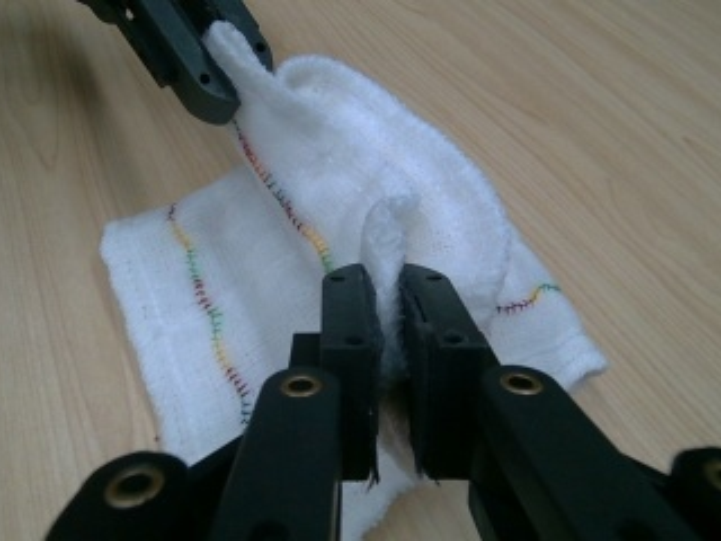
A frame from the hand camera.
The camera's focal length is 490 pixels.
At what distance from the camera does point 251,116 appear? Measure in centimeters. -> 13.8cm
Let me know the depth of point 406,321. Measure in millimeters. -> 90mm
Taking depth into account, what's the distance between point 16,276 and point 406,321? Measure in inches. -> 6.4in
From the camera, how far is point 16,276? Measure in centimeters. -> 17.7cm
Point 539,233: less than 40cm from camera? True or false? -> true
